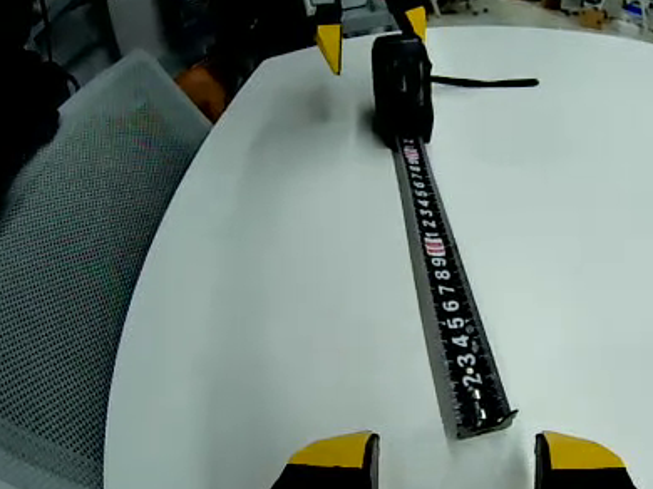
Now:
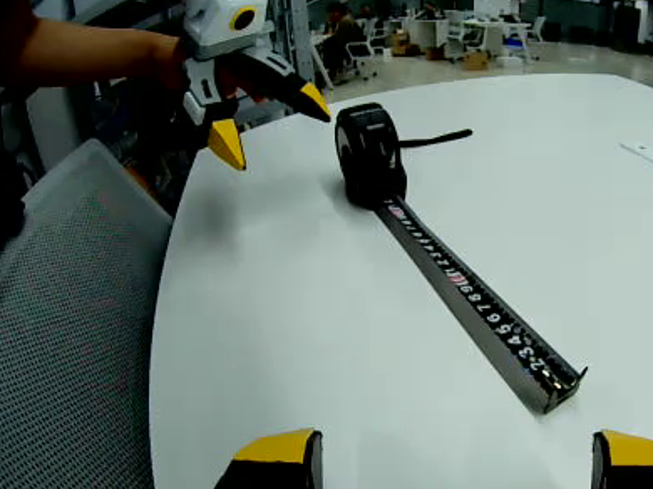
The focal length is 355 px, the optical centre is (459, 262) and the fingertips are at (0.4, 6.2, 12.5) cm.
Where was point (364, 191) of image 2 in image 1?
[386, 126]
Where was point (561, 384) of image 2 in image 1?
[488, 414]
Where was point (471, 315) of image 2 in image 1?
[426, 295]
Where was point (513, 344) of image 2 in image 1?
[456, 345]
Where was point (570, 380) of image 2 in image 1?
[497, 415]
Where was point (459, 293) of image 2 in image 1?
[426, 265]
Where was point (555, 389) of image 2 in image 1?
[478, 417]
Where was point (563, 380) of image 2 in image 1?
[491, 411]
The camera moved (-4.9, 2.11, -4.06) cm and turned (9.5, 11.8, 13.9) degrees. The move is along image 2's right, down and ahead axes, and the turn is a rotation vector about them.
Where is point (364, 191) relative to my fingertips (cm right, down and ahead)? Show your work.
Same point in image 1: (386, 126)
Lens distortion: small
Without the rotation = (386, 126) rotated by (-9.5, -11.8, -13.9) degrees = (286, 213)
Shift in x = 286 - 364 = -78 px
Pixels from centre = 286 - 459 = -173 px
Depth = (focal length * move right - pixels from centre * move ahead) / shift = (355 * (-4.9) - (-173) * (-4.06)) / (-78) = (-1739.5 - 702.38) / (-78) = -2441.88 / (-78) = 31.3 cm
Right of the camera ≈ -8.8 cm
Down from the camera ≈ -6.5 cm
From the fingertips = (right, down, depth) - fingertips = (-8.8, -6.5, 31.3) - (0.4, 6.2, 12.5) = (-9.2, -12.7, 18.8) cm
If I closed now, would that point be between the fingertips? no
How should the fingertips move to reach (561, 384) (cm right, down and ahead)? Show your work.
Same point in image 1: (488, 414)
Lens distortion: small
Without the rotation = (488, 414) rotated by (-9.5, -11.8, -13.9) degrees = (461, 484)
Shift in x = 461 - 561 = -100 px
Pixels from centre = 461 - 459 = 2 px
Depth = (focal length * move right - pixels from centre * move ahead) / shift = (355 * (-4.9) - 2 * (-4.06)) / (-100) = (-1739.5 - (-8.12)) / (-100) = -1731.38 / (-100) = 17.3 cm
Right of the camera ≈ 5.3 cm
Down from the camera ≈ 6.4 cm
From the fingertips = (right, down, depth) - fingertips = (5.3, 6.4, 17.3) - (0.4, 6.2, 12.5) = (4.9, 0.2, 4.8) cm
If I closed now, would that point be between the fingertips? no
